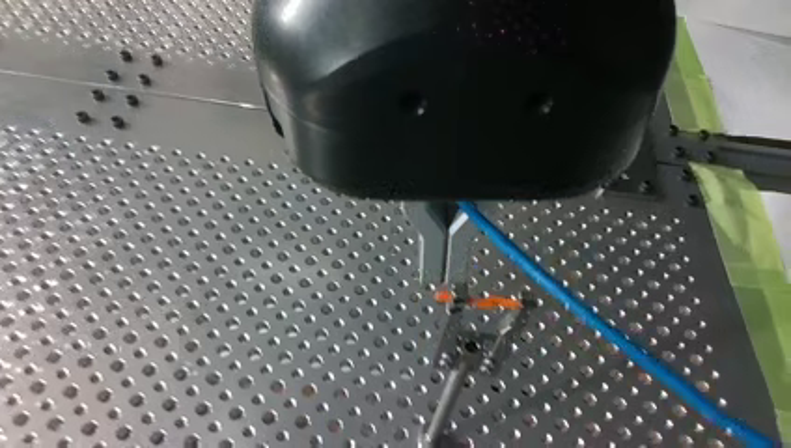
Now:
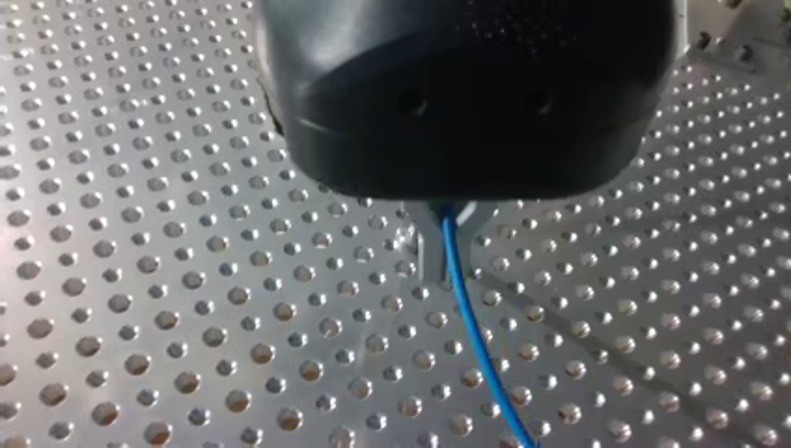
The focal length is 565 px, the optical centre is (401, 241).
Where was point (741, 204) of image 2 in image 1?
[664, 339]
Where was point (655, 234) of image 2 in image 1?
[607, 387]
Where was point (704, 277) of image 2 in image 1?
[648, 417]
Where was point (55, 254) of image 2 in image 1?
out of view
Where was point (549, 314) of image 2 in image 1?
out of view
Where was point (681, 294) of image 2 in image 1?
[634, 438]
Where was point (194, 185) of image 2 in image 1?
[256, 440]
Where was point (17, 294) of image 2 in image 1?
out of view
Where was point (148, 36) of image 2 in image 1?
[176, 297]
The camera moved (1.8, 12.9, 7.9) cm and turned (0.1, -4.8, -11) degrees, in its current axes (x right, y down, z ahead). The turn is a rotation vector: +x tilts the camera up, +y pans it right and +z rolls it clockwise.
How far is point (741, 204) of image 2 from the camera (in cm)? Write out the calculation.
Match in image 1: (664, 339)
Lens distortion: small
Without the rotation = (664, 339) rotated by (-0.1, 4.8, 11) degrees = (699, 399)
Shift in y = 399 − 204 = 195 px
Pixels from centre = 399 − 241 = 158 px
Depth = (focal length × move down − pixels from centre × move ahead) ÷ shift = (565 × 12.9 − 158 × 7.9) ÷ 195 = (7288.5 − 1248.2) ÷ 195 = 6040.3 ÷ 195 = 31.0 cm
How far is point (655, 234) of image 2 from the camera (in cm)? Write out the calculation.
Match in image 1: (607, 387)
Lens distortion: small
Without the rotation = (607, 387) rotated by (-0.1, 4.8, 11) degrees = (629, 435)
Shift in y = 435 − 234 = 201 px
Pixels from centre = 435 − 241 = 194 px
Depth = (focal length × move down − pixels from centre × move ahead) ÷ shift = (565 × 12.9 − 194 × 7.9) ÷ 201 = (7288.5 − 1532.6) ÷ 201 = 5755.9 ÷ 201 = 28.6 cm
